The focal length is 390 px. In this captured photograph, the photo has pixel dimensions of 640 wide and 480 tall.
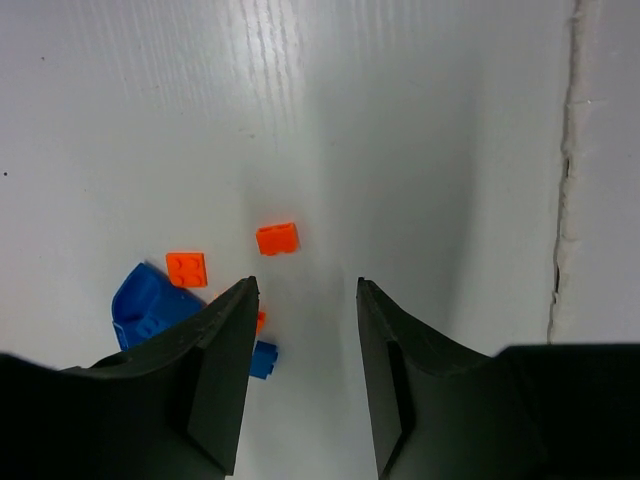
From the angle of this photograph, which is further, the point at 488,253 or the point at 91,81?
the point at 488,253

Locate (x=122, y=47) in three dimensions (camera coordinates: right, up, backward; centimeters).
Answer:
(-7.4, 7.1, -14.3)

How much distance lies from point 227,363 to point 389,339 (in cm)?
4.6

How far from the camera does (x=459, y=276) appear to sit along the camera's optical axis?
0.574 feet

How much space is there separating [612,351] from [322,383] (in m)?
0.177

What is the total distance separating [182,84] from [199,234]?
0.199 ft

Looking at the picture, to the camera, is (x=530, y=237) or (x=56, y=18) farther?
(x=530, y=237)

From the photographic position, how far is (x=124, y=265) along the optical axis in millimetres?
175

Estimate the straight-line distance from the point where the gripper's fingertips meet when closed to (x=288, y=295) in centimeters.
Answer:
3.3

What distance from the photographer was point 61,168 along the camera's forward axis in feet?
0.524

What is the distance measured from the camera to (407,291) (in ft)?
0.584

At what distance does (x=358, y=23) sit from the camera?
140 millimetres

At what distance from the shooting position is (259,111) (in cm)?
15.1

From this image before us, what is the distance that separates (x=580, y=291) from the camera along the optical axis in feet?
0.565

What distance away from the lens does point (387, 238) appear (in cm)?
16.9

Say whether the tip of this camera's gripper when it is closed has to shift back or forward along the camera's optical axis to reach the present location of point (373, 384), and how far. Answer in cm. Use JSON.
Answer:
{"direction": "back", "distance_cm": 3.9}

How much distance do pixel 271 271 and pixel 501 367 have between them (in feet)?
0.471

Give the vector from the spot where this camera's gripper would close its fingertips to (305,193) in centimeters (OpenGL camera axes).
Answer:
(-0.1, 3.8, -1.3)

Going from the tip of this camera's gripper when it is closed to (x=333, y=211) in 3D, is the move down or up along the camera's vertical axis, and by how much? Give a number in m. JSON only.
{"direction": "up", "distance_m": 0.031}

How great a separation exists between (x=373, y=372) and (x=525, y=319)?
109mm

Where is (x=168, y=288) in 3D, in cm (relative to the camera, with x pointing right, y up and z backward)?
(-6.8, -2.1, -17.2)

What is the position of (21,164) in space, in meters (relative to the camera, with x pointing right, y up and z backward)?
(-0.124, 0.031, -0.159)

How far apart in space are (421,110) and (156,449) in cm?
13.7

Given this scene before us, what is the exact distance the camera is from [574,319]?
0.583 ft

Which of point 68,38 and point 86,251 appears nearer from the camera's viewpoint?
point 68,38
